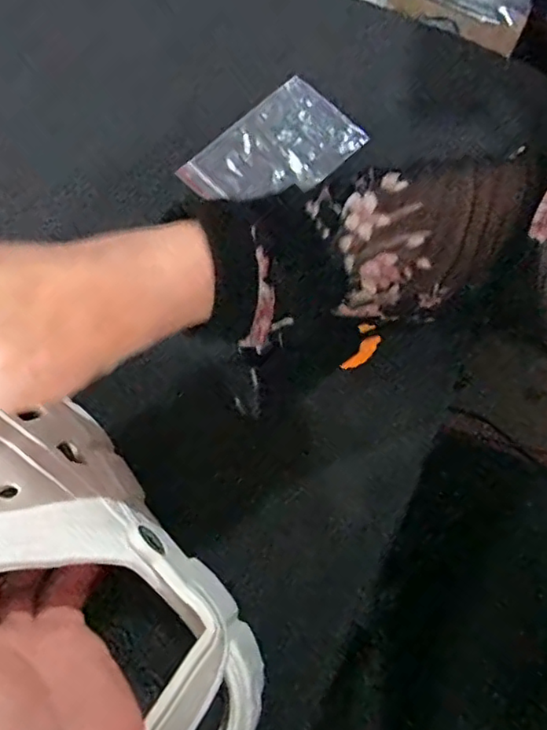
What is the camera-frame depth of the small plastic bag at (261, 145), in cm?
39.4
